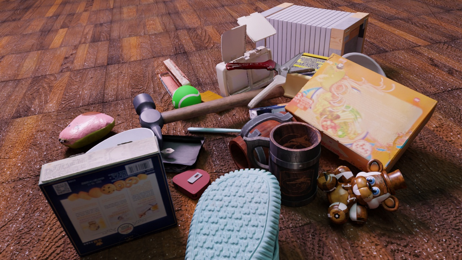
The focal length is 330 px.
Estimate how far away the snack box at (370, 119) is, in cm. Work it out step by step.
Edge pixels: (314, 73), (409, 145)
Actual span ≈ 20.9 cm
Span in the image = sqrt((409 - 314)^2 + (145 - 73)^2) = 119 px
Distance from the camera = focal length * actual span / span in the image = 330 * 20.9 / 119 = 58.0 cm
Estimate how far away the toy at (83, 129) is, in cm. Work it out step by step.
Edge pixels: (59, 141), (111, 116)
Actual span ≈ 11.8 cm
Span in the image = sqrt((111 - 59)^2 + (141 - 116)^2) = 58 px
Distance from the camera = focal length * actual span / span in the image = 330 * 11.8 / 58 = 67.1 cm
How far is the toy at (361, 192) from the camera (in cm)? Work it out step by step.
Edge pixels: (327, 209), (405, 182)
Actual span ≈ 11.9 cm
Span in the image = sqrt((405 - 327)^2 + (209 - 182)^2) = 83 px
Distance from the camera = focal length * actual span / span in the image = 330 * 11.9 / 83 = 47.3 cm
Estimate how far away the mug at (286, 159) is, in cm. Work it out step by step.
Edge pixels: (288, 121), (288, 206)
Actual span ≈ 13.1 cm
Span in the image = 206 - 121 = 85 px
Distance from the camera = focal length * actual span / span in the image = 330 * 13.1 / 85 = 50.9 cm
